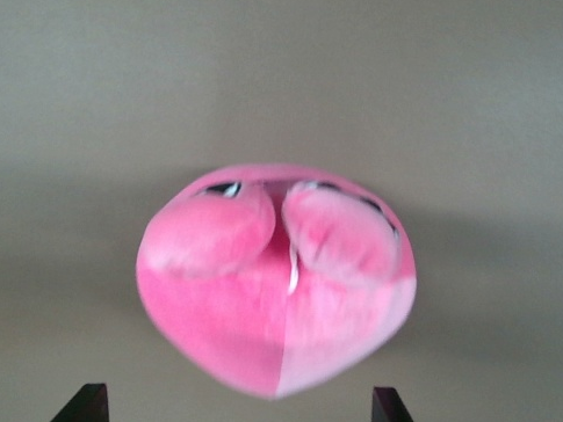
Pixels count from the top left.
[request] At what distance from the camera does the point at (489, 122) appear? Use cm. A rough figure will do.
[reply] About 35 cm.
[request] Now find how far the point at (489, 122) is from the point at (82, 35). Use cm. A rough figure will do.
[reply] That's roughly 32 cm.
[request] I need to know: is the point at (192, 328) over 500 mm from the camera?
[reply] Nope.
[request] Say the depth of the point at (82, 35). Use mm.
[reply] 344 mm.
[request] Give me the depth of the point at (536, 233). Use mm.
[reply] The point at (536, 233) sits about 359 mm away.
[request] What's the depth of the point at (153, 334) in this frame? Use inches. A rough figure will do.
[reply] 15 in.
